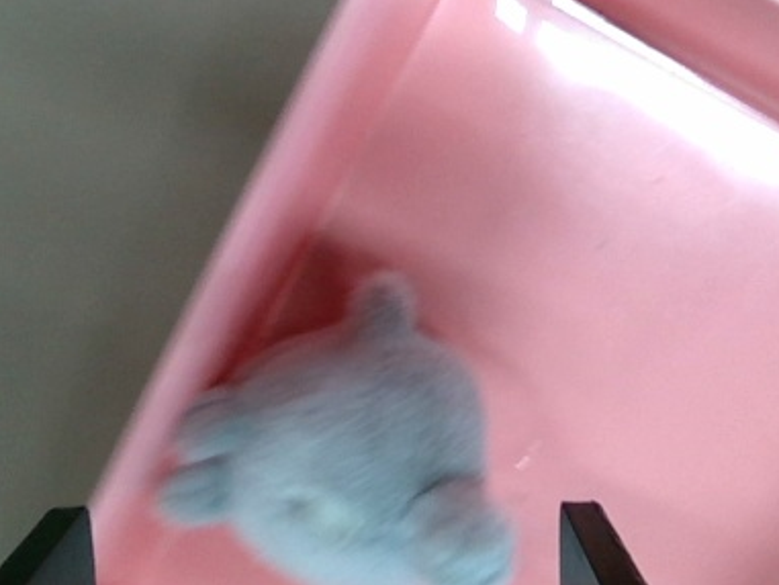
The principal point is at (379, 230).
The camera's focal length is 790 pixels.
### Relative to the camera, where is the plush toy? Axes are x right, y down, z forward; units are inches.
(-0.4, 2.6, 9.0)

